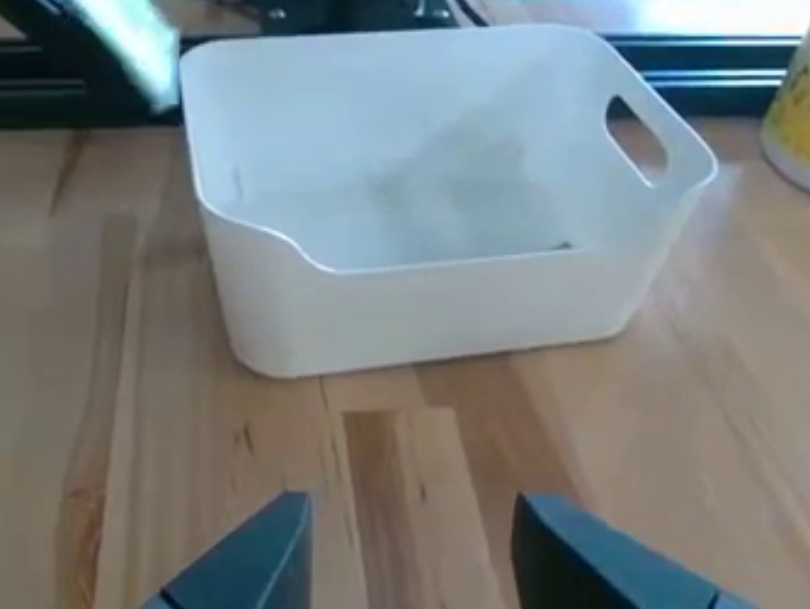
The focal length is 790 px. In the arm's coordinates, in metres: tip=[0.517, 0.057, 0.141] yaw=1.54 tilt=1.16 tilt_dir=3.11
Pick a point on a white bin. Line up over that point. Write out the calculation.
White bin: pixel (440, 224)
Spot straight below the gripper: below the image
Offset right in the image ≈ 0.034 m
Offset up in the image ≈ 0.272 m
Image right, in the arm's axes = (cos(yaw), sin(yaw)) = (cos(1.54), sin(1.54)) = (0.031, 1.000)
Image up, in the arm's axes = (-sin(yaw), cos(yaw)) = (-1.000, 0.031)
Move = offset right × image right + offset up × image up = 0.034 × (0.031, 1.000) + 0.272 × (-1.000, 0.031) = (-0.271, 0.042) m
New position = tip + move = (0.517, 0.057) + (-0.271, 0.042) = (0.246, 0.099) m
Length of the move = √((-0.271)² + 0.042²) = 0.274 m
Already lined up (within 0.02 m)? 0.274 ≥ 0.02, so no
